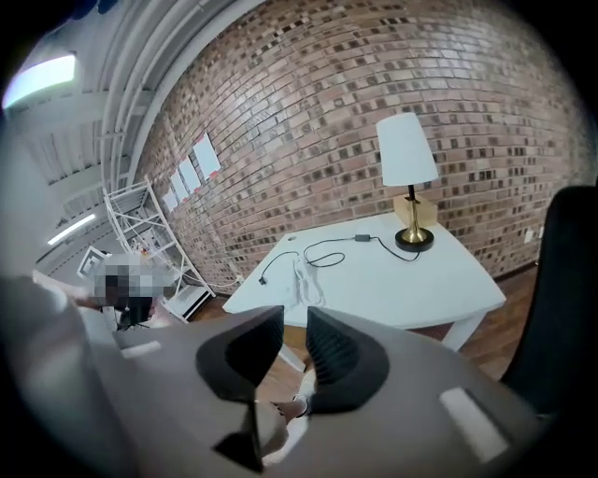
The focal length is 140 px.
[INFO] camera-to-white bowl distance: no white bowl visible
[INFO] depth of the lamp: 10.3 in
